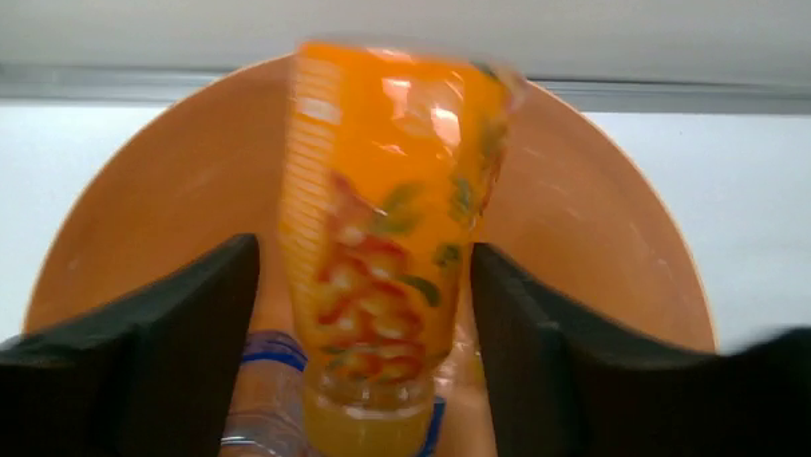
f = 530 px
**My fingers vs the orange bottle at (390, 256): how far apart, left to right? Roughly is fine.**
Right 8mm.

